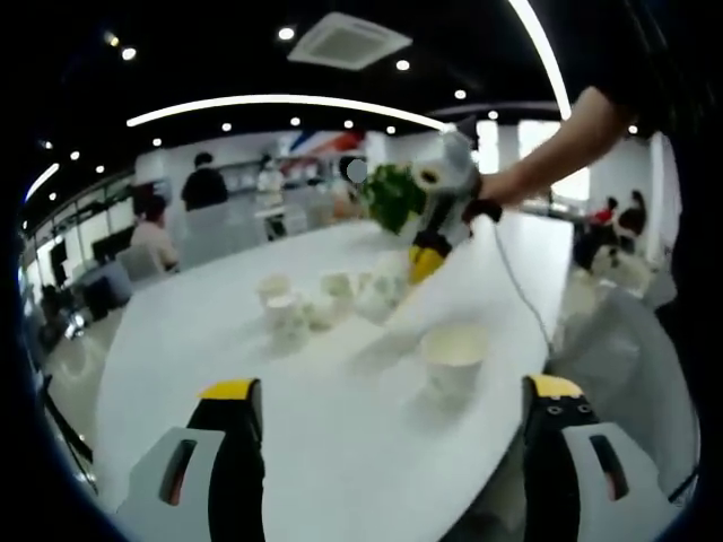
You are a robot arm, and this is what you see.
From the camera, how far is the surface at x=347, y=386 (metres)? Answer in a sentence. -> The camera is separated from the surface at x=347, y=386 by 0.293 m.
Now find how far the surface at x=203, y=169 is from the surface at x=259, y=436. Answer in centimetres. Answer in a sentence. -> The distance of the surface at x=259, y=436 from the surface at x=203, y=169 is about 266.0 cm.
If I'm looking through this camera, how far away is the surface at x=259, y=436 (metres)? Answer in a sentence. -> The range from the camera to the surface at x=259, y=436 is 0.074 m.
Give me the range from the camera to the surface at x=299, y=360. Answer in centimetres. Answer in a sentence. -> From the lens, the surface at x=299, y=360 is about 34.0 cm away.
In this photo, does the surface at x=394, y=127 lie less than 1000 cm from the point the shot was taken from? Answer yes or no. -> Yes
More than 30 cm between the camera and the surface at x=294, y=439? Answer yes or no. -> No
